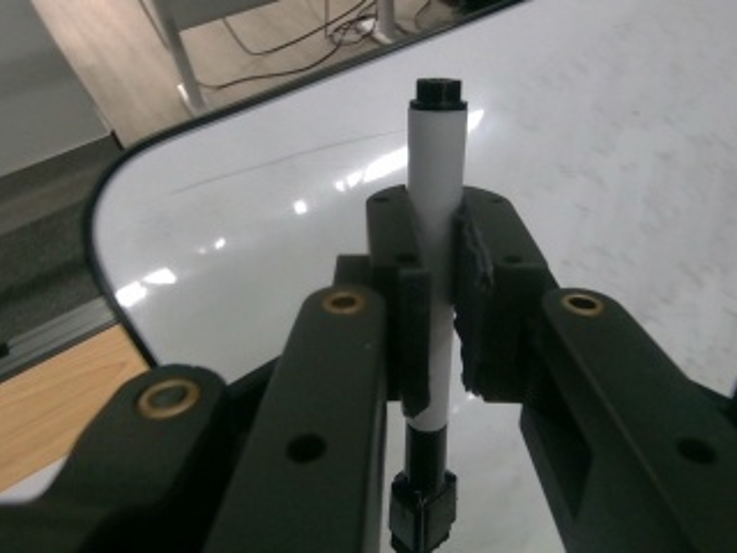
<question>How far into the scene is the spot at (63, 240), counting from the camera? I need it in inches.</question>
<answer>51.0</answer>
<question>How far into the scene is the spot at (593, 346), counting from the camera? I need it in inches.</question>
<answer>2.7</answer>
<question>For this image, is the camera closer to the spot at (141, 312) or not, when compared with the spot at (420, 296)?</question>
<answer>nope</answer>
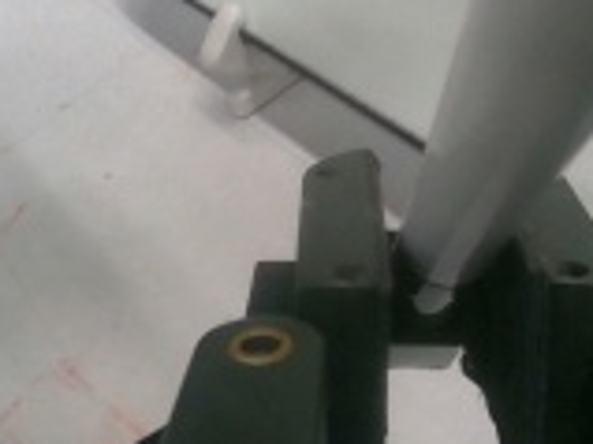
<question>How far into the scene is the spot at (438, 307), counting from the camera? I need it in inches.</question>
<answer>3.7</answer>
<question>How far into the scene is the spot at (546, 263), counting from the camera? I need it in inches.</question>
<answer>3.0</answer>
<question>For this image, is the camera closer to the spot at (218, 374) or not, when compared with the spot at (95, 95)?</question>
<answer>yep</answer>
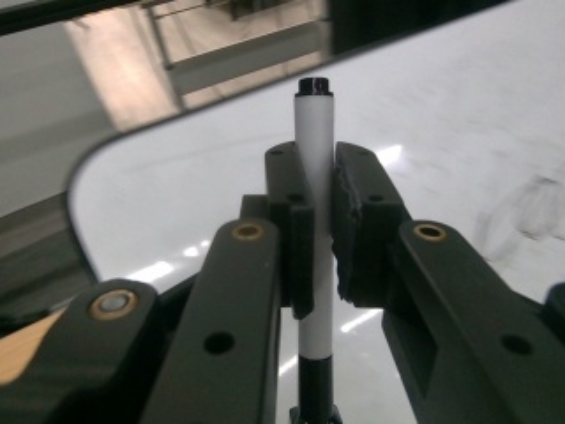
<question>How far into the scene is the spot at (188, 246), counting from the camera? I need it in inches.</question>
<answer>6.9</answer>
<question>How far into the scene is the spot at (45, 352), counting from the camera? I need it in inches.</question>
<answer>2.1</answer>
<question>For this image, is the camera closer to the spot at (94, 124) or not, when compared with the spot at (184, 189)?</question>
<answer>nope</answer>
